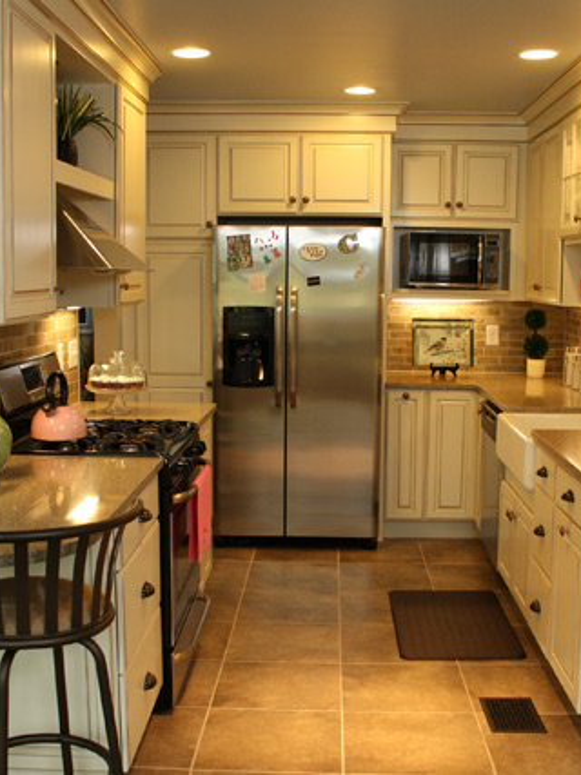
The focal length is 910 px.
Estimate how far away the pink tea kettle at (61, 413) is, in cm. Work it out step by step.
Opposite edges: (58, 371), (58, 443)
True span ≈ 24.8 cm
Span in the image = 443 - 371 = 72 px
Distance from the camera = focal length * true span / span in the image = 910 * 24.8 / 72 = 313.4 cm
